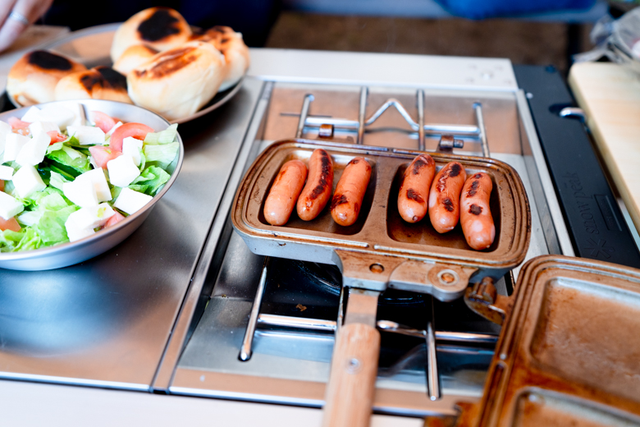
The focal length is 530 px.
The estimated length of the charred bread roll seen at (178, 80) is 93 mm.
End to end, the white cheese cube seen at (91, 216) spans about 36 mm.
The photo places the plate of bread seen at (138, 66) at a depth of 517 mm.
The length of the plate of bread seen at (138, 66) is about 237 mm.
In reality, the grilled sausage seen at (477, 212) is 22 mm wide.
